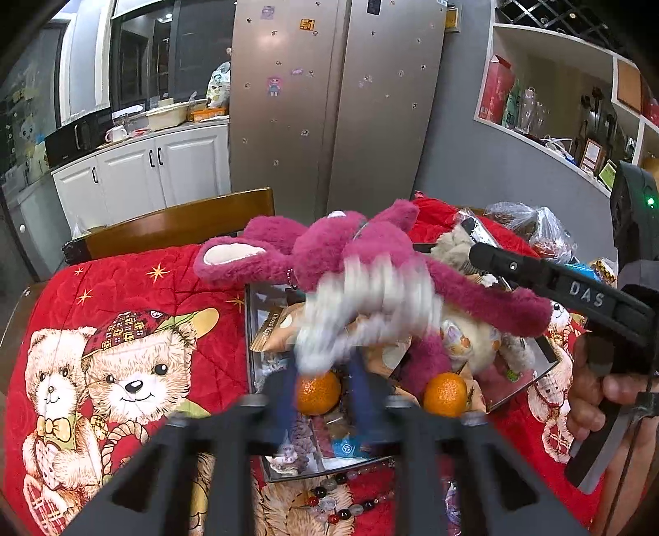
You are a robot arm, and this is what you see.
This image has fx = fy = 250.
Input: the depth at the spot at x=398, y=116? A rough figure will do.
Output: Somewhere near 36 inches.
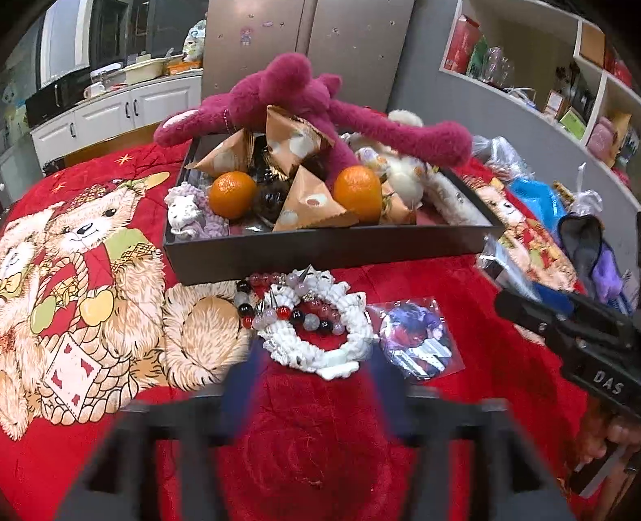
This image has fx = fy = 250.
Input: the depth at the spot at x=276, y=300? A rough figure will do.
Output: Somewhere near 6 inches.
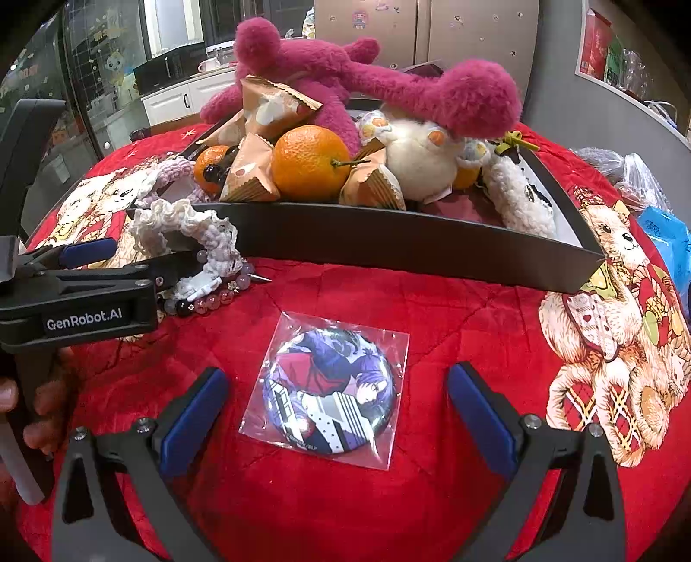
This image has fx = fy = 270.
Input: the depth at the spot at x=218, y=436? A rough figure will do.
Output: Somewhere near 4 inches.
